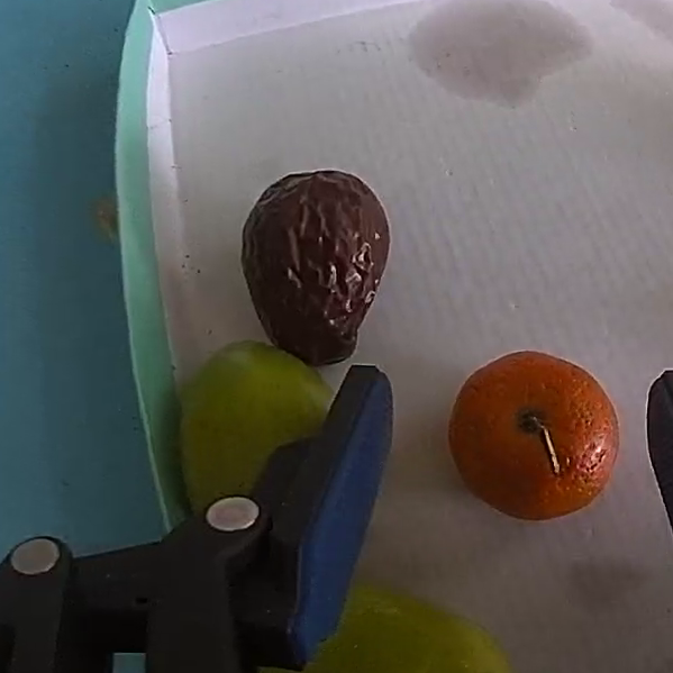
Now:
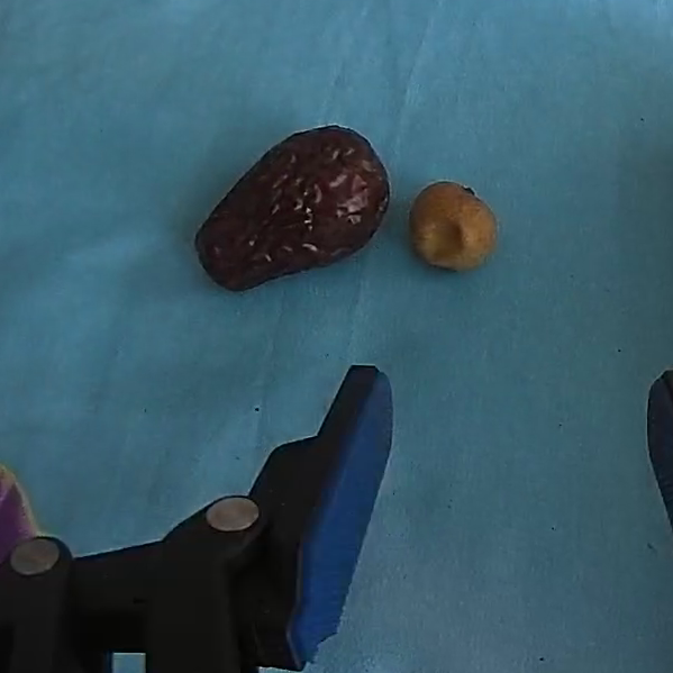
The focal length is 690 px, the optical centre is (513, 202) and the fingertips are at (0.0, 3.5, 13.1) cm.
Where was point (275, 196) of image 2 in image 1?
out of view
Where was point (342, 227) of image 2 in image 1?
out of view
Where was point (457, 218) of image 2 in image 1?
out of view
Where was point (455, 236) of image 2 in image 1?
out of view
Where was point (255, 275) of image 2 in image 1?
out of view
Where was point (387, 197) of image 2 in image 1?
out of view
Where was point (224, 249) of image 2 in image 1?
out of view
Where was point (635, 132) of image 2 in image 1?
[59, 79]
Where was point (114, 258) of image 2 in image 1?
out of view
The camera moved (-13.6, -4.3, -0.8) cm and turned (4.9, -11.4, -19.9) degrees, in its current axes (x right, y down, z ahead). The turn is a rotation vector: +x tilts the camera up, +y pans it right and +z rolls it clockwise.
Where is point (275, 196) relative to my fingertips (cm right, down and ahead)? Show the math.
In image 1: out of view, so can't triangulate
Estimated depth ≈ 17.2 cm
Right of the camera ≈ -6.2 cm
Down from the camera ≈ -0.2 cm
From the fingertips = (right, down, depth) − fingertips = (-6.2, -0.2, 17.2) − (0.0, 3.5, 13.1) = (-6.2, -3.7, 4.1) cm
Would closing now pinch that exact spot? no
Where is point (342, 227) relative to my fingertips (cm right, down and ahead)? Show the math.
In image 1: out of view, so can't triangulate
Estimated depth ≈ 17.5 cm
Right of the camera = (x − centre x) × depth / focal length = (342 − 513) × 17.5 / 690 = -4.3 cm
Down from the camera = (y − centre y) × depth / focal length = (227 − 202) × 17.5 / 690 = 0.6 cm
From the fingertips = (right, down, depth) − fingertips = (-4.3, 0.6, 17.5) − (0.0, 3.5, 13.1) = (-4.3, -2.9, 4.4) cm
Would closing now pinch that exact spot? no
